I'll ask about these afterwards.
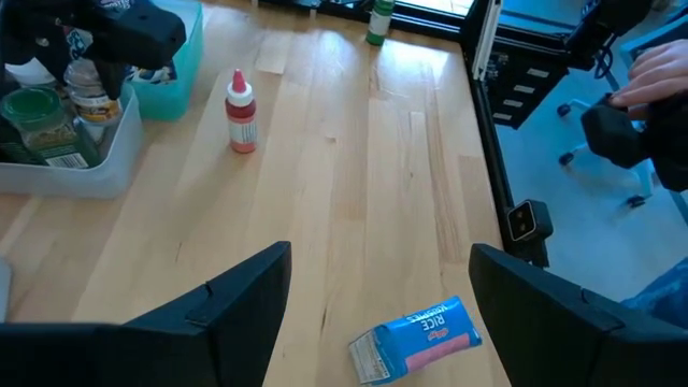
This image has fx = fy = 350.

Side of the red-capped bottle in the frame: left.
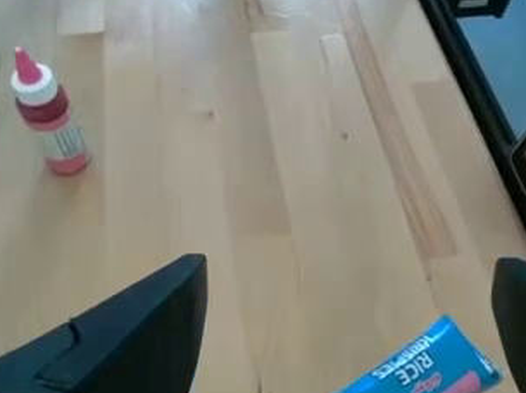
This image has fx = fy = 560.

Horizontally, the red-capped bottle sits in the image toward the left.
